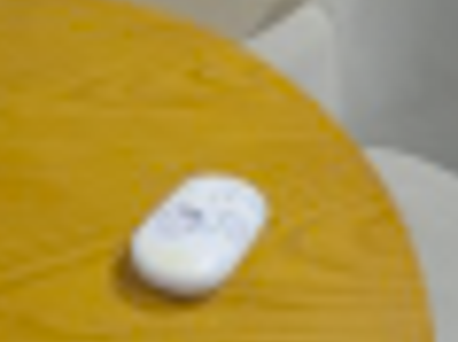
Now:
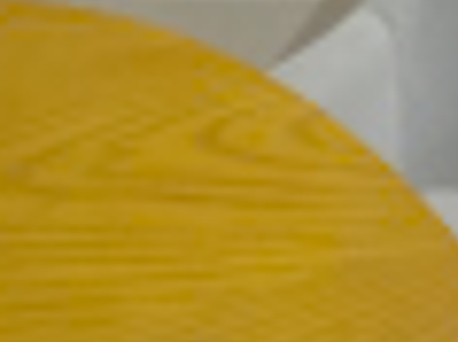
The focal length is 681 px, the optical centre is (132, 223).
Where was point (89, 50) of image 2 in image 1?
[114, 23]
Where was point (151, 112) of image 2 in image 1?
[158, 60]
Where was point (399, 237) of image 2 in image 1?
[309, 129]
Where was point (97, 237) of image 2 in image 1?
[131, 124]
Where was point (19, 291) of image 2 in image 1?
[89, 149]
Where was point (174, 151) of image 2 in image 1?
[174, 82]
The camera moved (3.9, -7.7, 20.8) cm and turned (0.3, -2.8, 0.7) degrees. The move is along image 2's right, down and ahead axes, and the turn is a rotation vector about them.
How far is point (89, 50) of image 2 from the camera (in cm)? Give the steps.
Same point in image 1: (114, 23)
Lens distortion: too large to triangulate
Estimated depth: about 42.2 cm
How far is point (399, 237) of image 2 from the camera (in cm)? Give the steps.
Same point in image 1: (309, 129)
Lens distortion: too large to triangulate
Estimated depth: about 29.2 cm
